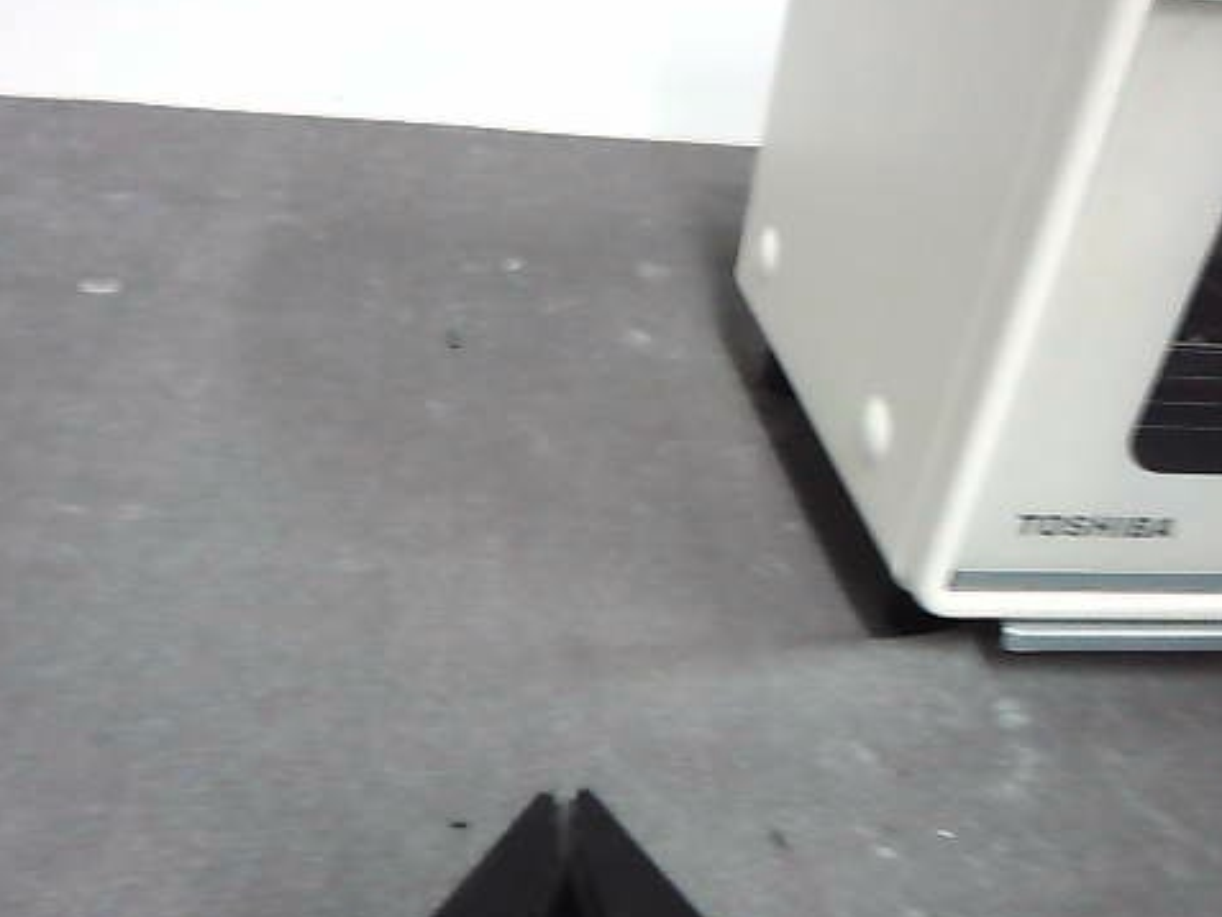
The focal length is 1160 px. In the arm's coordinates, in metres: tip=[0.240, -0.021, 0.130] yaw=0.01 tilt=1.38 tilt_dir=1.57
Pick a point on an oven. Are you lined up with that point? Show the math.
Oven: at (1061, 259)
Where the gripper would land if lowered straight down: below the picture
Error right in the picture ~ 0.104 m
Error up in the picture ~ 0.155 m
Picture right, in the arm's axes = (cos(yaw), sin(yaw)) = (cos(0.01), sin(0.01)) = (1.000, 0.010)
Picture up, in the arm's axes = (-sin(yaw), cos(yaw)) = (-0.010, 1.000)
Move = error right * picture right + error up * picture up = 0.104 * (1.000, 0.010) + 0.155 * (-0.010, 1.000) = (0.102, 0.156) m
Goal = tip + move = (0.240, -0.021) + (0.102, 0.156) = (0.342, 0.135) m
Length of the move = sqrt(0.102**2 + 0.156**2) = 0.186 m
Lined up (within 0.02 m)? 0.186 >= 0.02, so no
